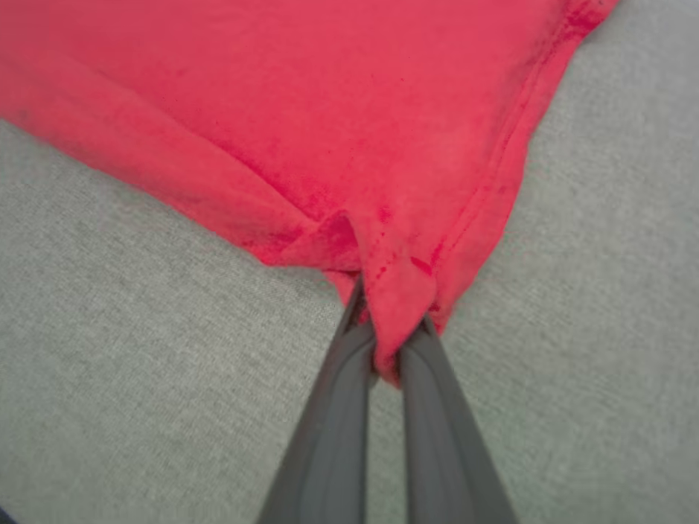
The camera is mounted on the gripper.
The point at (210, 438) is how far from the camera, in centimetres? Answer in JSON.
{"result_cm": 13.8}
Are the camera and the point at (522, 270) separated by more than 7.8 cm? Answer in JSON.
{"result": true}
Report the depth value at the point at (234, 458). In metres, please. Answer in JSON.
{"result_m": 0.136}
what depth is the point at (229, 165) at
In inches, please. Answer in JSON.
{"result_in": 6.0}
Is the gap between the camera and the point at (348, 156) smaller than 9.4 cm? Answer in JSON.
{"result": false}
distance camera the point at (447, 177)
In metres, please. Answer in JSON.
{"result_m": 0.152}
